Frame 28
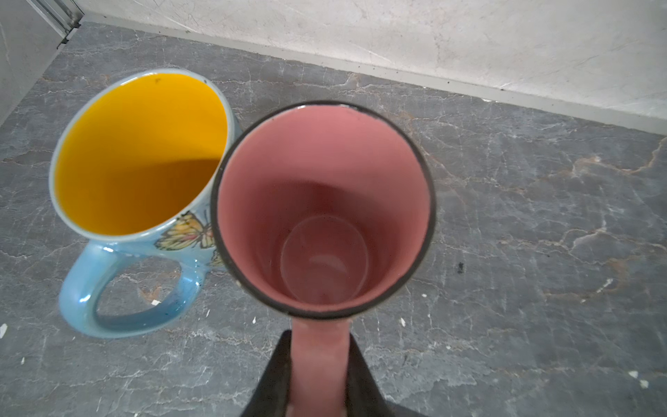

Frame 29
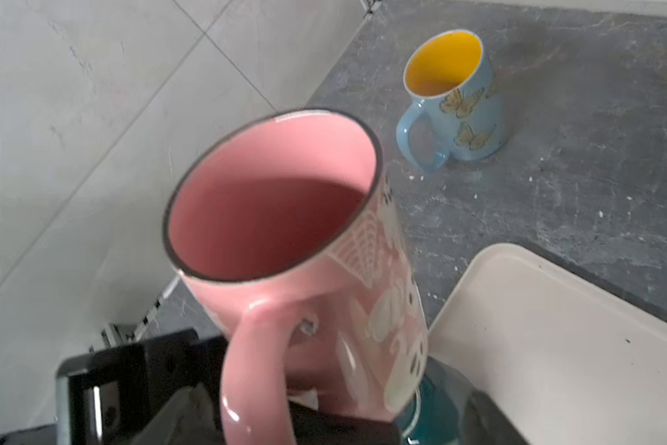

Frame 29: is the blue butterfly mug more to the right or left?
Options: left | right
right
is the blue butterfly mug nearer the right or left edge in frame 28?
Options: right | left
left
